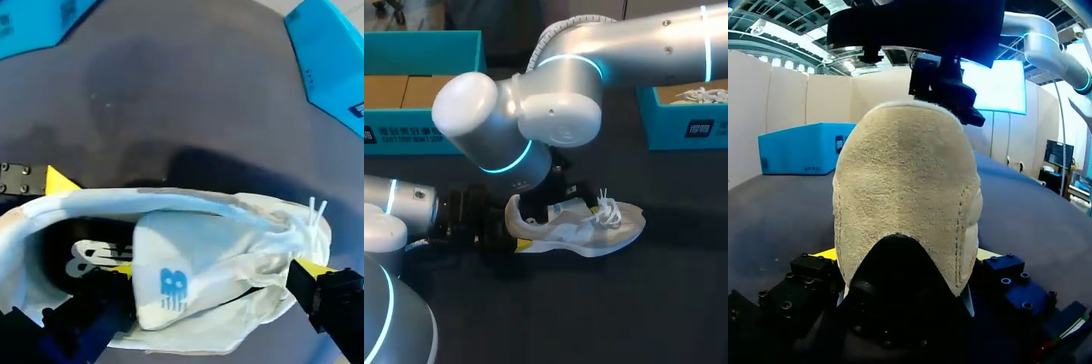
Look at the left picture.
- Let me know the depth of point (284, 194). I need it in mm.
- Depth: 208 millimetres.
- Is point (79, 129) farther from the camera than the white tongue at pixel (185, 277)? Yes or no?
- yes
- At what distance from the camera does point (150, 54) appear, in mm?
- Somewhere near 191 millimetres.
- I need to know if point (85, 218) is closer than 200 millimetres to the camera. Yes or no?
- yes
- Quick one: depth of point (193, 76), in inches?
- Maybe 7.9 inches.
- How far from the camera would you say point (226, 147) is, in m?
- About 0.197 metres from the camera.
